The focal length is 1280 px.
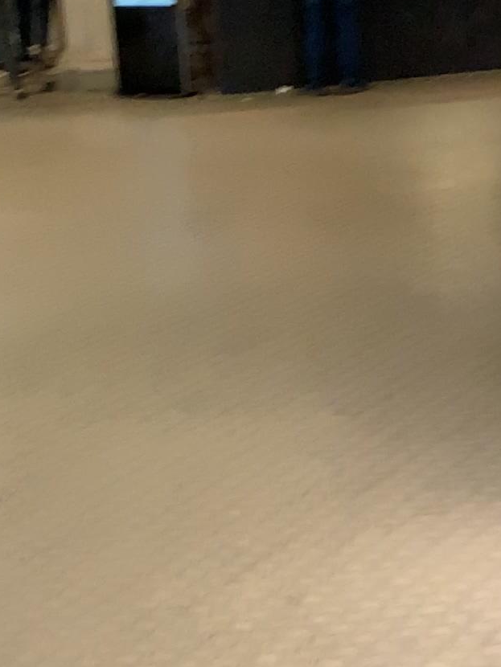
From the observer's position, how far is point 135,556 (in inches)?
117

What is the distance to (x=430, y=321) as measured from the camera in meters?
4.44

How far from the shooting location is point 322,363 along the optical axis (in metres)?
4.11

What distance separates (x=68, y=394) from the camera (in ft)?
13.0

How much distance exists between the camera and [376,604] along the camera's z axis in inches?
107

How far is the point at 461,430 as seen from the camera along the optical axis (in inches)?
140

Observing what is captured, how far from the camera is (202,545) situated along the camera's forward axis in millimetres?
3007
